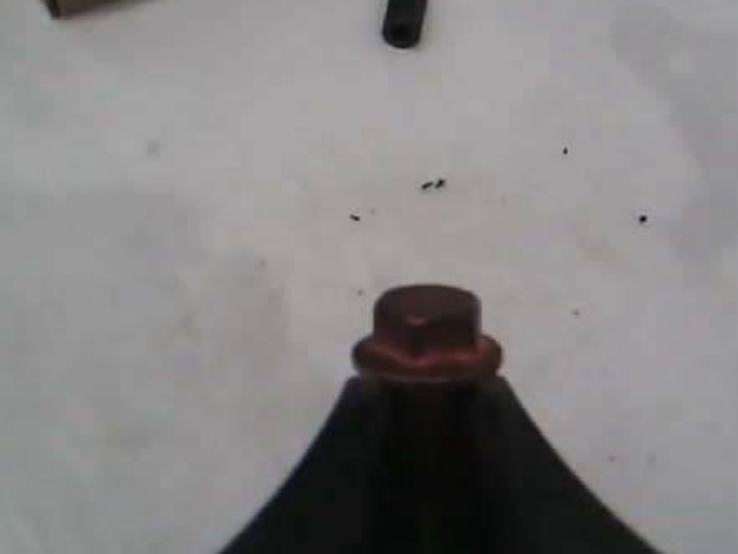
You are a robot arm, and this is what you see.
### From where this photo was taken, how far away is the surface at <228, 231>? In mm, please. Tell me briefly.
Looks like 320 millimetres.

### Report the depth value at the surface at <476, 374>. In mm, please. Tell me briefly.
Around 102 millimetres.

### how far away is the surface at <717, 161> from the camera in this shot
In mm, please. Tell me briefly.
Around 388 millimetres.

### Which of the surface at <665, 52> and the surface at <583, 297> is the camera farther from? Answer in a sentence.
The farther one is the surface at <665, 52>.

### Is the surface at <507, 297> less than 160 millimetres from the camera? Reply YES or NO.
NO

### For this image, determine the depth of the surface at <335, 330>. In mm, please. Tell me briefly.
Somewhere near 314 millimetres.

